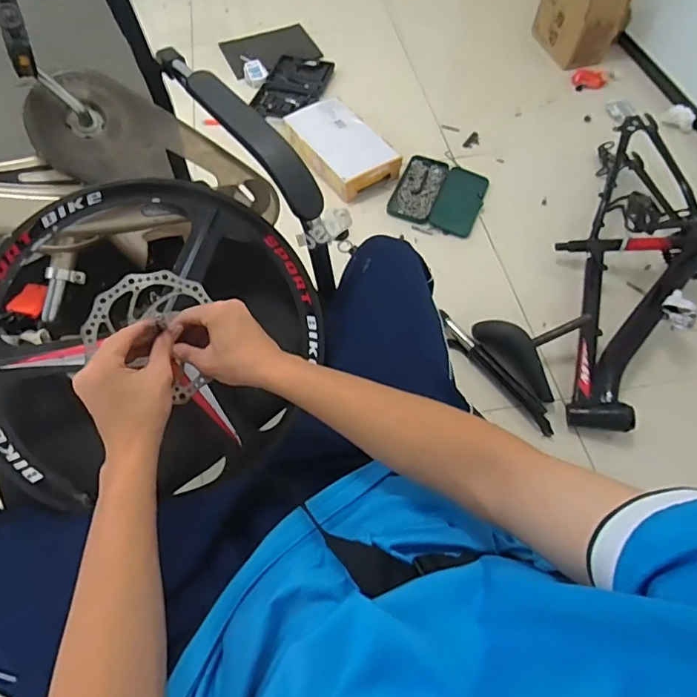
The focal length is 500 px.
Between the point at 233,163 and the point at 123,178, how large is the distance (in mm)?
153

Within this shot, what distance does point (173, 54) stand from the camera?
68.4 cm

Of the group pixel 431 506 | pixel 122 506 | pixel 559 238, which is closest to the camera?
pixel 122 506

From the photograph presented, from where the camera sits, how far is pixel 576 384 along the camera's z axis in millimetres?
1135

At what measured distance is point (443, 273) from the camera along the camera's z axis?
1290mm

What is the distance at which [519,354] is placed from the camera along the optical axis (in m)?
1.133

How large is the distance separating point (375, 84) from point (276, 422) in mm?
1402

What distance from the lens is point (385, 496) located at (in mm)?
468

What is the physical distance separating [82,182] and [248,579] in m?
0.518

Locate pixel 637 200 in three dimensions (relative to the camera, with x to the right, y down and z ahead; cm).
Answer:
(62.9, -32.8, 110.0)

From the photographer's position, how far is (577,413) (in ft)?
3.684

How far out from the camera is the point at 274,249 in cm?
65.0

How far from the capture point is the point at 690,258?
1.222 metres

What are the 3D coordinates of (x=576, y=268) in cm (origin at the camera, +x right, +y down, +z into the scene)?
(57.9, -21.0, 129.4)

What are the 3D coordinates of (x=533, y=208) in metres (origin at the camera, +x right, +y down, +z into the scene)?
(0.523, -0.402, 1.412)

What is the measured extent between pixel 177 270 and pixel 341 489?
33.0cm

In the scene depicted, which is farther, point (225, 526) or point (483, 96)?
point (483, 96)

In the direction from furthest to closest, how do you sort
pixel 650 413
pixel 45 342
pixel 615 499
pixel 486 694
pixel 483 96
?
pixel 483 96, pixel 650 413, pixel 45 342, pixel 615 499, pixel 486 694

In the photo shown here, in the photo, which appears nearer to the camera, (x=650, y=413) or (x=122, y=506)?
(x=122, y=506)

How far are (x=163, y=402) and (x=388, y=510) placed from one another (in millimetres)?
221

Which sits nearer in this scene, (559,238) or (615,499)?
(615,499)

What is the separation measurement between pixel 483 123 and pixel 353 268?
111.4 cm

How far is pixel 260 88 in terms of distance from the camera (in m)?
1.605
